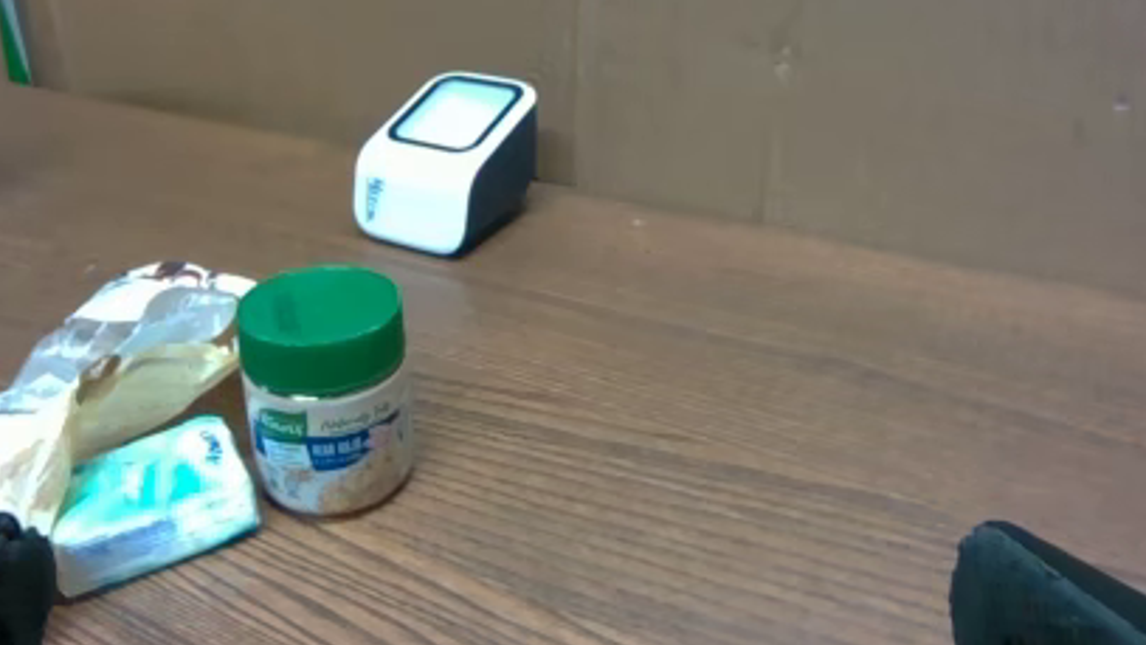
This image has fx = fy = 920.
**Pushing the jar from its right side in the image, would it travel toward the middle or the edge of the photo?**
The edge.

**Relative to the jar, is steering to the right a move toward or away from it?**
Away from.

